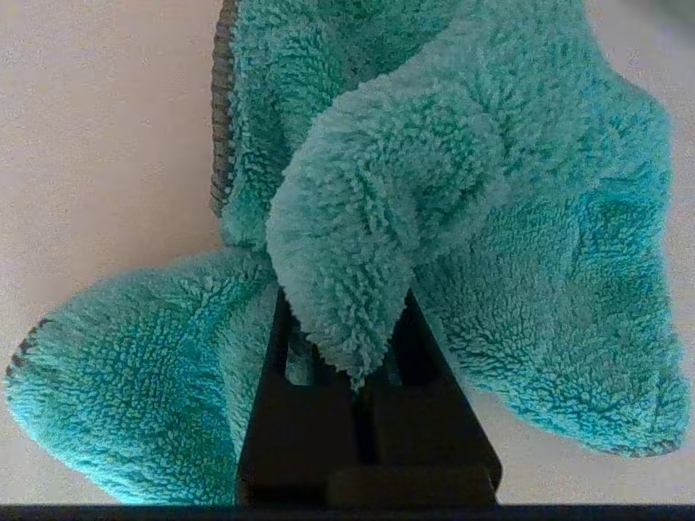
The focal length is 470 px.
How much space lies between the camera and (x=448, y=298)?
0.125 meters

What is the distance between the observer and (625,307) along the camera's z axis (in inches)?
5.30

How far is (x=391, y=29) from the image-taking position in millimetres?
121

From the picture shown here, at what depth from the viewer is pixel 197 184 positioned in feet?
0.407

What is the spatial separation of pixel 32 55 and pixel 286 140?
71 millimetres

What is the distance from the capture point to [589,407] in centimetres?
13.5

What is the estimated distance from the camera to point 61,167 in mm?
116

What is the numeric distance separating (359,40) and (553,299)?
0.086m

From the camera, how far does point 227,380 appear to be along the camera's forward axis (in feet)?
0.393

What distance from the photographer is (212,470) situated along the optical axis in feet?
0.382

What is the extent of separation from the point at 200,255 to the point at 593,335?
4.34 inches

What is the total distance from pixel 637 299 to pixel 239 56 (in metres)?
0.123

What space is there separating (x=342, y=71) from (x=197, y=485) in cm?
11.0

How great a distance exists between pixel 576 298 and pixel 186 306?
0.105 m

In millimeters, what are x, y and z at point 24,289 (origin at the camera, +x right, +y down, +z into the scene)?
(-87, 8, 118)

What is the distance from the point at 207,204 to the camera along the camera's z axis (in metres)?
0.125

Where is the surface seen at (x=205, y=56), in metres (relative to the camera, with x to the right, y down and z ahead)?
(-0.039, -0.055, 0.123)

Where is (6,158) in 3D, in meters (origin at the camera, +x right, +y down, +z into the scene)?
(-0.089, -0.027, 0.114)
